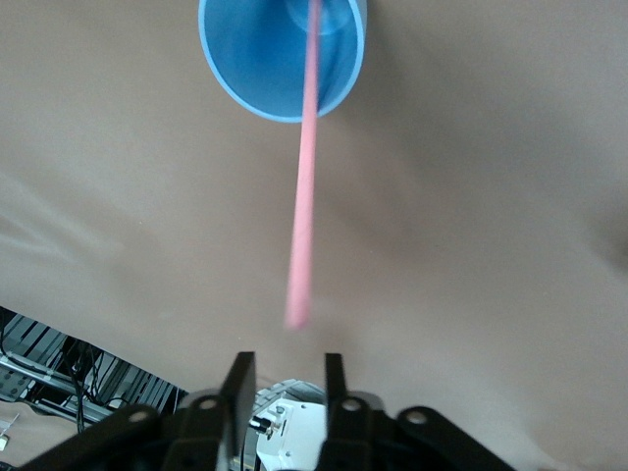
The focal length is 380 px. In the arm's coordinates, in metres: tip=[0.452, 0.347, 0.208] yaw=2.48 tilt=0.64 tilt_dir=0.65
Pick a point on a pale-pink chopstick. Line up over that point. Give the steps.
Pale-pink chopstick: pixel (299, 279)
Spot straight below the gripper: (346, 141)
Offset right in the picture ≈ -0.003 m
Offset up in the picture ≈ 0.025 m (measured parallel to the ground, though from here the point appears below the landing spot)
Picture right, in the arm's axes = (cos(yaw), sin(yaw)) = (cos(2.48), sin(2.48)) = (-0.789, 0.614)
Picture up, in the arm's axes = (-sin(yaw), cos(yaw)) = (-0.614, -0.789)
Move = offset right · picture right + offset up · picture up = -0.003 · (-0.789, 0.614) + 0.025 · (-0.614, -0.789) = (-0.013, -0.022) m
Goal = tip + move = (0.452, 0.347) + (-0.013, -0.022) = (0.439, 0.325) m
Length of the move = √((-0.013)² + (-0.022)²) = 0.026 m
Lined up before the move (within 0.02 m)? 0.026 ≥ 0.02, so no
